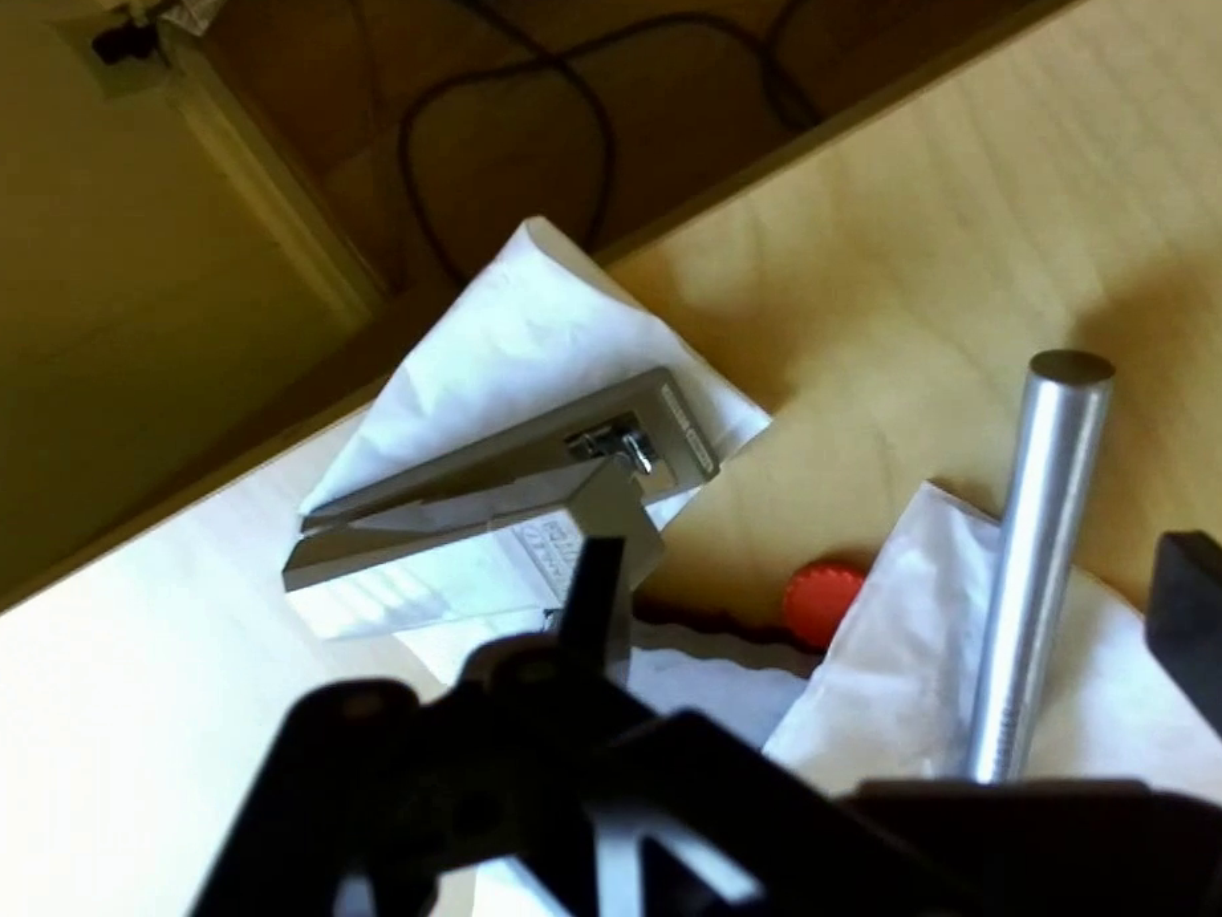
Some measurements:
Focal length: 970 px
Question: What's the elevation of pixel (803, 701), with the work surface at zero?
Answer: 1.0 inches.

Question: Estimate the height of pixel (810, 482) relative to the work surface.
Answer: 0.0 inches.

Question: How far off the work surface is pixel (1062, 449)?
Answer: 1.0 inches.

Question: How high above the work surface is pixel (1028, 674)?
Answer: 0.9 inches.

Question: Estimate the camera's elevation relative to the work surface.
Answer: 10.2 inches.

